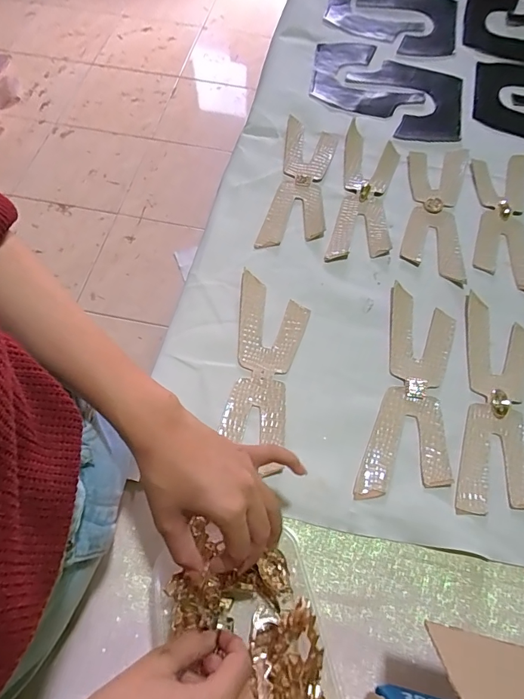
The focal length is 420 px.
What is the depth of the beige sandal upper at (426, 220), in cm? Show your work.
Edge pixels: (461, 148), (459, 285)
True size ~ 17.8 cm
Apparent size = sqrt((461 - 459)**2 + (285 - 148)**2) = 137 px
Distance from the camera = focal length * true size / apparent size = 420 * 17.8 / 137 = 54.6 cm
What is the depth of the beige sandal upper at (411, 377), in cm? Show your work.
Edge pixels: (398, 283), (357, 499)
True size ~ 23.0 cm
Apparent size = sqrt((398 - 357)**2 + (499 - 283)**2) = 220 px
Distance from the camera = focal length * true size / apparent size = 420 * 23.0 / 220 = 43.9 cm
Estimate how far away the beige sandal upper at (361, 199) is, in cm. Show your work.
Edge pixels: (353, 119), (328, 262)
True size ~ 19.4 cm
Apparent size = sqrt((353 - 328)**2 + (262 - 119)**2) = 145 px
Distance from the camera = focal length * true size / apparent size = 420 * 19.4 / 145 = 56.2 cm
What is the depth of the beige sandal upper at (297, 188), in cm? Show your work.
Edge pixels: (293, 116), (257, 248)
True size ~ 18.5 cm
Apparent size = sqrt((293 - 257)**2 + (248 - 116)**2) = 137 px
Distance from the camera = focal length * true size / apparent size = 420 * 18.5 / 137 = 56.7 cm
